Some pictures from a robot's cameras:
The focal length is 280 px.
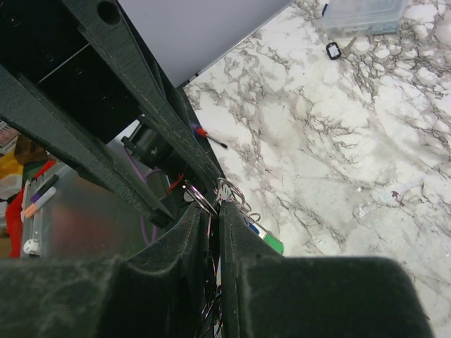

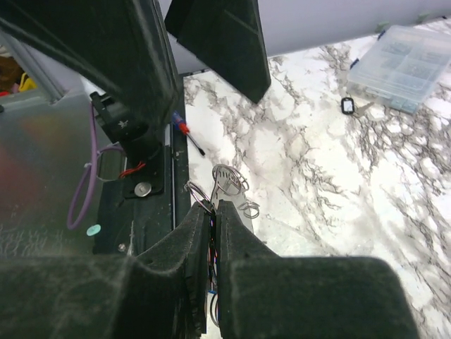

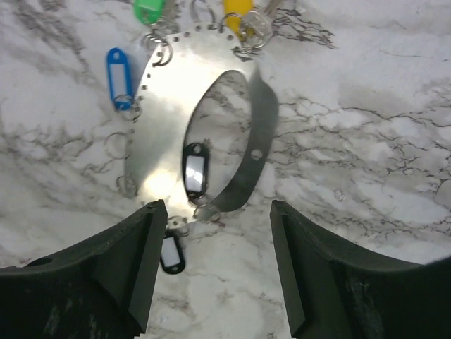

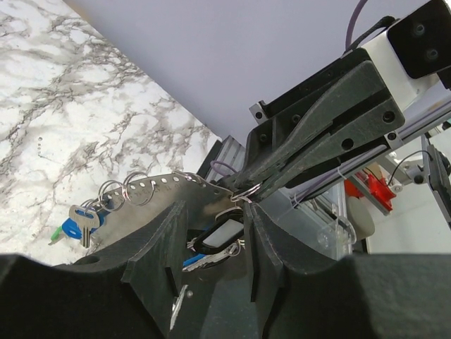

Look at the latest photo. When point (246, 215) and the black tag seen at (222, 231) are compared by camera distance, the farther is the black tag seen at (222, 231).
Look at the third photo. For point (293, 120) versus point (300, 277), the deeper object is point (293, 120).
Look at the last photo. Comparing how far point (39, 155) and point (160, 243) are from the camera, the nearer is point (160, 243).
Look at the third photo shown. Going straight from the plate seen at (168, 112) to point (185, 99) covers 19 millimeters.
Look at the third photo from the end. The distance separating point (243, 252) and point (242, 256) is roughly 4 millimeters.
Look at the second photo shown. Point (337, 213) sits 389 millimeters from the camera.
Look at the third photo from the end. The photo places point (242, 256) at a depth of 75 millimeters.
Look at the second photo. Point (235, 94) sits 591 millimeters from the camera.
